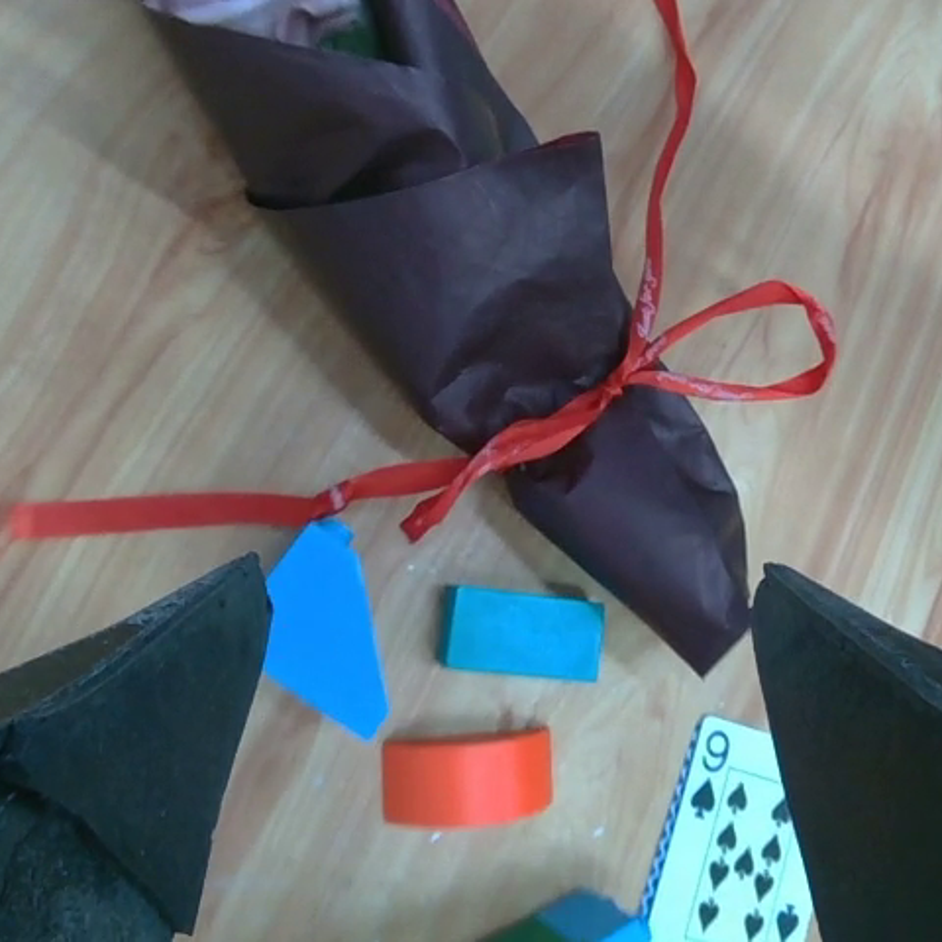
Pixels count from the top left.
Width of the teal block located at (x=517, y=632) please. [cm]
=> Approximately 2.4cm.
Which is the far one, the thin red ribbon located at (x=163, y=511) or the dark maroon paper cone located at (x=436, y=216)?
=> The thin red ribbon.
The teal block located at (x=517, y=632) is how far from the thin red ribbon located at (x=163, y=511), in cm?
=> Approximately 10.9cm.
How long is the teal block located at (x=517, y=632), measured along its longest visible side, in cm?
=> Approximately 5.0cm.
